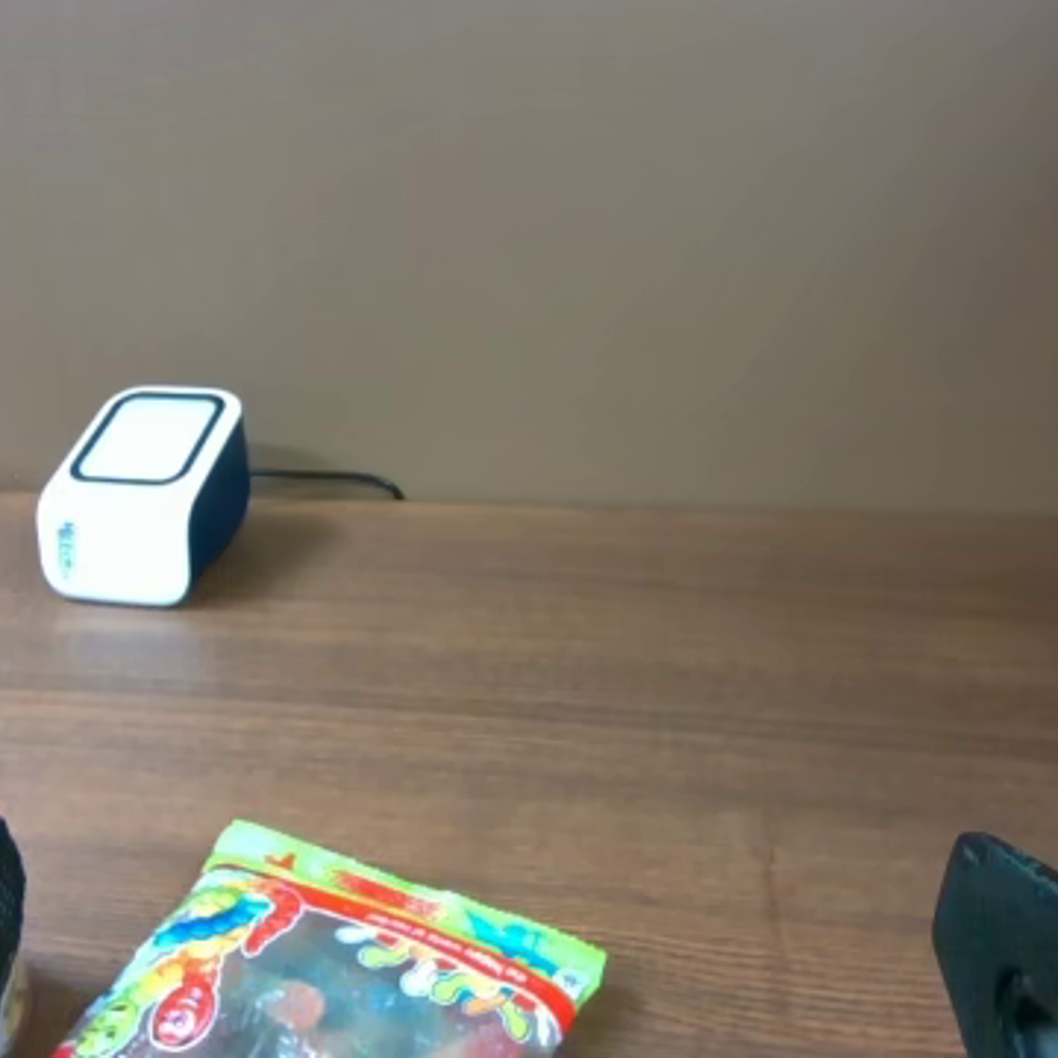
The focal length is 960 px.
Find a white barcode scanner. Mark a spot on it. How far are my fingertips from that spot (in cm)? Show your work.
Where the fingertips would meet: at (477, 875), depth ≈ 9.5 cm
White barcode scanner: at (151, 483), depth ≈ 51.2 cm
Ahead = object depth - fingertip depth = 51.2 - 9.5 = 41.7 cm
Right of the fingertips ≈ -17.6 cm
Down from the fingertips ≈ -5.7 cm
Distance = sqrt(ahead^2 + right^2 + down^2) = sqrt(41.7^2 + (-17.6)^2 + (-5.7)^2) = 45.6 cm
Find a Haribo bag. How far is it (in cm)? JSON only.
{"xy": [315, 959], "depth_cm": 26.4}
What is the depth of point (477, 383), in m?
0.606
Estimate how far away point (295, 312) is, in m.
0.598
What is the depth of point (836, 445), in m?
0.597
